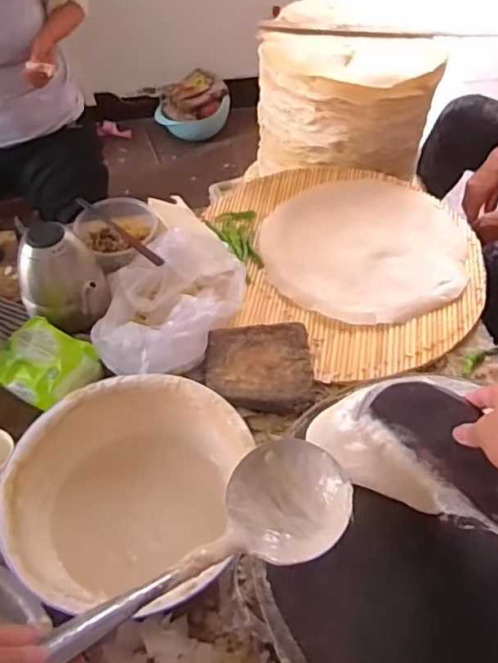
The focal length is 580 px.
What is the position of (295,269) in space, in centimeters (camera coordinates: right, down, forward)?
(7.3, -10.0, 93.4)

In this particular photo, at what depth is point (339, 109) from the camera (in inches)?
40.84

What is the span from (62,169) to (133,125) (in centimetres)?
68.9

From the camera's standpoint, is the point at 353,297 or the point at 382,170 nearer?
the point at 353,297

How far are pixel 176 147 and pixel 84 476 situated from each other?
1468mm

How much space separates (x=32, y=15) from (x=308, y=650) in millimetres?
1346

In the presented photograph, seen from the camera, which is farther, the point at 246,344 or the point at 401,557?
the point at 246,344

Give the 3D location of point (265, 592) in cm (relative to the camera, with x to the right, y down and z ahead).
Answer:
(1.5, 23.4, 51.4)

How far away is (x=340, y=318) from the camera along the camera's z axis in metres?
0.867

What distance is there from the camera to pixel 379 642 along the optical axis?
476mm

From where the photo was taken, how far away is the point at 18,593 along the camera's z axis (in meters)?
0.558

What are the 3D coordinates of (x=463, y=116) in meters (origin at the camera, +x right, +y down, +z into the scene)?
(0.444, -0.445, 1.233)

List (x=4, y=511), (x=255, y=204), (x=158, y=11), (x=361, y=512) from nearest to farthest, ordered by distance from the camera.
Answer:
1. (x=361, y=512)
2. (x=4, y=511)
3. (x=255, y=204)
4. (x=158, y=11)

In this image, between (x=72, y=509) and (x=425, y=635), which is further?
(x=72, y=509)

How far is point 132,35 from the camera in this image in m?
2.006

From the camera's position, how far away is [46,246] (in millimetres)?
815

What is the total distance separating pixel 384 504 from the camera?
0.541 meters

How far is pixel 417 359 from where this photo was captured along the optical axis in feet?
2.713

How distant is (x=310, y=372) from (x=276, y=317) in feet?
0.374

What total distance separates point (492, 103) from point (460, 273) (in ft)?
1.612

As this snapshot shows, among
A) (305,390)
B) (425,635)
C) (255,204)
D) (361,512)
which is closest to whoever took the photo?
(425,635)

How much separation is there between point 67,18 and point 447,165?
88.6cm

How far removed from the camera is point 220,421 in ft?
2.242
